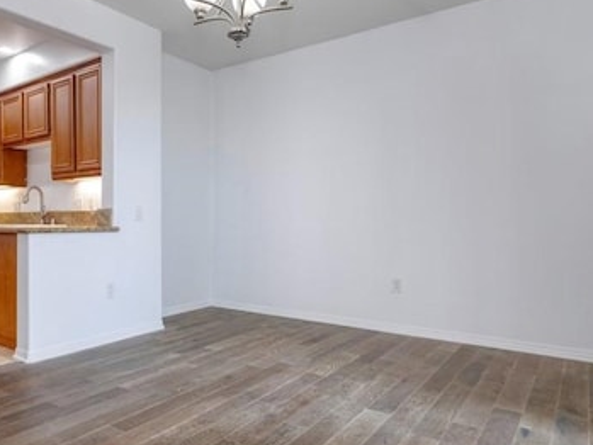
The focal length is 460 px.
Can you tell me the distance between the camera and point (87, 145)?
3965 mm

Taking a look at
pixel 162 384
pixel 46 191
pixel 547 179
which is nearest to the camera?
pixel 162 384

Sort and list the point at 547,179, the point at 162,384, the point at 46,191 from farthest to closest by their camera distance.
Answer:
the point at 46,191 → the point at 547,179 → the point at 162,384

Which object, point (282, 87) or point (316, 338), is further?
point (282, 87)

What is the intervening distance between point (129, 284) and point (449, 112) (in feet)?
10.2

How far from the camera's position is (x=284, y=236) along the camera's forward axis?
5048mm

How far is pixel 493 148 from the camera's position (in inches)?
161

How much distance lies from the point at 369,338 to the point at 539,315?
1.25 metres

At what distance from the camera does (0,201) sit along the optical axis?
5.38 m

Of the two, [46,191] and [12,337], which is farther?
[46,191]

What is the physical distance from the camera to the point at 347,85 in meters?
4.71

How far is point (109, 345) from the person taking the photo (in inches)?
139

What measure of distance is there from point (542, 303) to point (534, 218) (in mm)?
646

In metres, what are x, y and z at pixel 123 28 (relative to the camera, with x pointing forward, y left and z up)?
(3.78, 1.50, 1.66)

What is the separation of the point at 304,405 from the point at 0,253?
253 centimetres

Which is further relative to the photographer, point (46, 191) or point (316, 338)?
point (46, 191)

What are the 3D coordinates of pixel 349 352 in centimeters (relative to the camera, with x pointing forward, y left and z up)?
(372, -37, -101)

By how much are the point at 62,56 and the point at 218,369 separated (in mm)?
3291

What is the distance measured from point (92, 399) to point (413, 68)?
374 cm

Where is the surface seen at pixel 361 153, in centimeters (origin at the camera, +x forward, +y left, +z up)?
(464, -56, 65)

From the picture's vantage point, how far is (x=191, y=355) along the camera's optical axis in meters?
3.39

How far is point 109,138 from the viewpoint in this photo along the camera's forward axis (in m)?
3.70

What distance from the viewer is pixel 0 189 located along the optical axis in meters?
5.37
